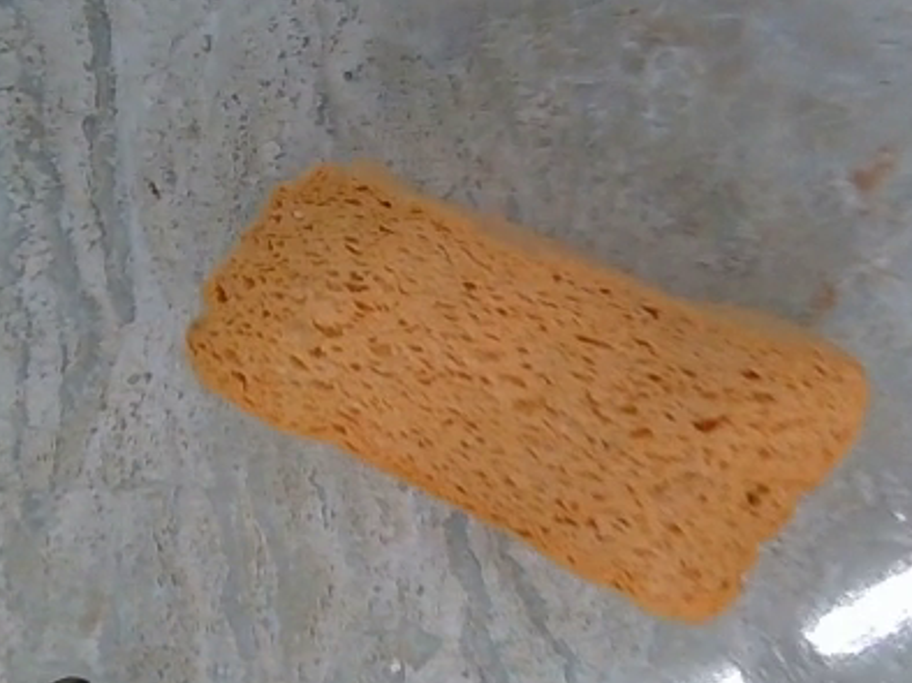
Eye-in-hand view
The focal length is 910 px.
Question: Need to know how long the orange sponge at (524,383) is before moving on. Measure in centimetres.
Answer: 10.6 centimetres

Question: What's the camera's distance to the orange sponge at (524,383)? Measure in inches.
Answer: 6.2 inches

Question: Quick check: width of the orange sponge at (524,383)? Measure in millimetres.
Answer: 47 millimetres

